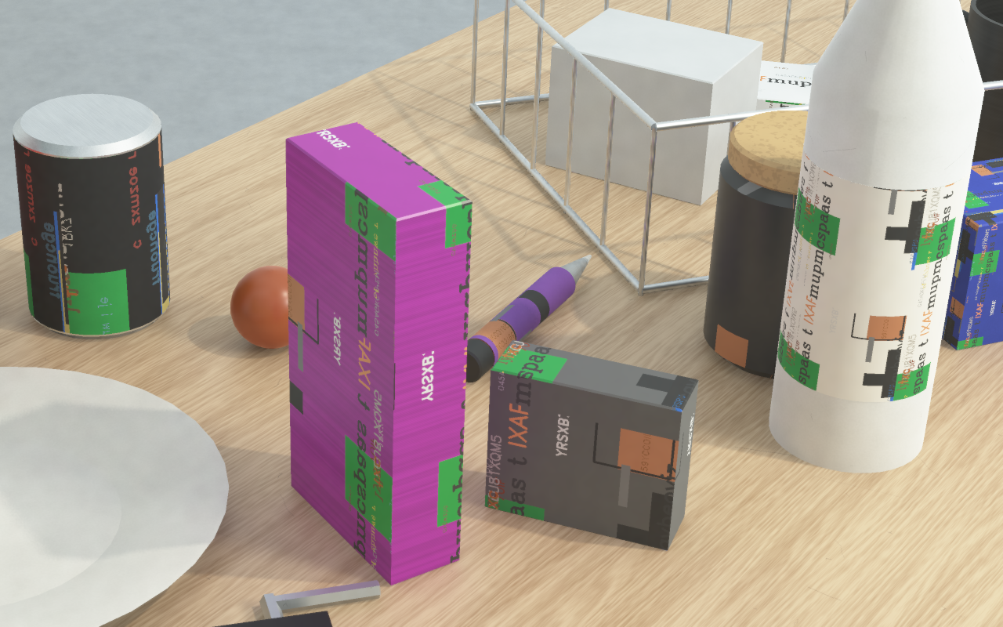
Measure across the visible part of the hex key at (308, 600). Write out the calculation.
Physical size ≈ 5.1 cm
Endpoints: (261, 607), (380, 590)
Size in the image = √((380 − 261)² + (607 − 590)²) = 120 px
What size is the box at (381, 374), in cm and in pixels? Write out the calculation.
Physical size ≈ 19.1 cm
Endpoints: (378, 136), (385, 579)
Size in the image = √((385 − 378)² + (579 − 136)²) = 443 px
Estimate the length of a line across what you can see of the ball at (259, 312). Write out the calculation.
Physical size ≈ 4.0 cm
Endpoints: (258, 267), (260, 346)
Size in the image = √((260 − 258)² + (346 − 267)²) = 79 px
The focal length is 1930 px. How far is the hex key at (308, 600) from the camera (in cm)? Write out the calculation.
Depth = focal length × physical size / size in the image = 1930 × 5.1 / 120 = 82.0 cm
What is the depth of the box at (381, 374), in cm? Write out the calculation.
Depth = focal length × physical size / size in the image = 1930 × 19.1 / 443 = 83.2 cm
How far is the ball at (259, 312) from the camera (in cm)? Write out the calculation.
Depth = focal length × physical size / size in the image = 1930 × 4.0 / 79 = 97.7 cm
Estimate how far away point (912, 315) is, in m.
0.883
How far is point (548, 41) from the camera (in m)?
1.401
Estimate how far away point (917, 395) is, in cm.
91.1
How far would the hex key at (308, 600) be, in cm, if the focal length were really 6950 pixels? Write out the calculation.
Depth = focal length × physical size / size in the image = 6950 × 5.1 / 120 = 295.4 cm
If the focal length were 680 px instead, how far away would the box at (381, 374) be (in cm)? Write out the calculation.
Depth = focal length × physical size / size in the image = 680 × 19.1 / 443 = 29.3 cm
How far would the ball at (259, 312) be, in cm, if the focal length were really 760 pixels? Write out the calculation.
Depth = focal length × physical size / size in the image = 760 × 4.0 / 79 = 38.5 cm
